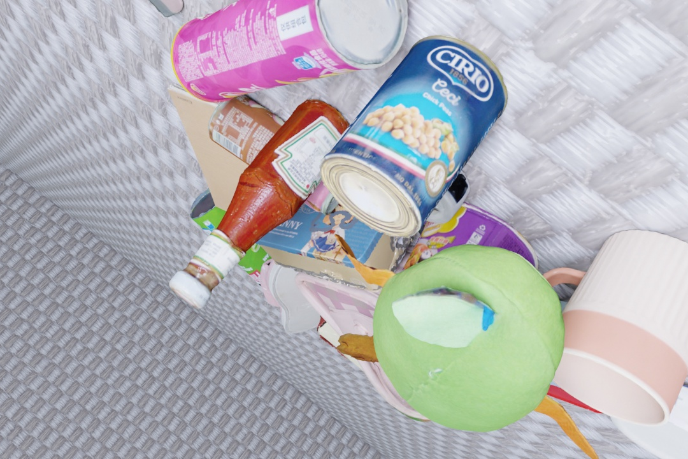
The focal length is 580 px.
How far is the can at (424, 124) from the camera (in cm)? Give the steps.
Edges: (476, 48), (357, 218)
True size ≈ 13.3 cm
Size in pixels = √((476 - 357)² + (218 - 48)²) = 208 px
Depth = focal length × true size / size in pixels = 580 × 13.3 / 208 = 37.1 cm
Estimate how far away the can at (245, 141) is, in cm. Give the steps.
Edges: (210, 118), (338, 205)
True size ≈ 15.4 cm
Size in pixels = √((338 - 210)² + (205 - 118)²) = 155 px
Depth = focal length × true size / size in pixels = 580 × 15.4 / 155 = 57.6 cm
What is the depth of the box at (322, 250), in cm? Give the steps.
Edges: (272, 230), (395, 264)
True size ≈ 13.9 cm
Size in pixels = √((395 - 272)² + (264 - 230)²) = 128 px
Depth = focal length × true size / size in pixels = 580 × 13.9 / 128 = 63.0 cm
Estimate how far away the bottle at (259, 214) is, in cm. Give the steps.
Edges: (335, 107), (180, 298)
True size ≈ 21.1 cm
Size in pixels = √((335 - 180)² + (298 - 107)²) = 246 px
Depth = focal length × true size / size in pixels = 580 × 21.1 / 246 = 49.7 cm
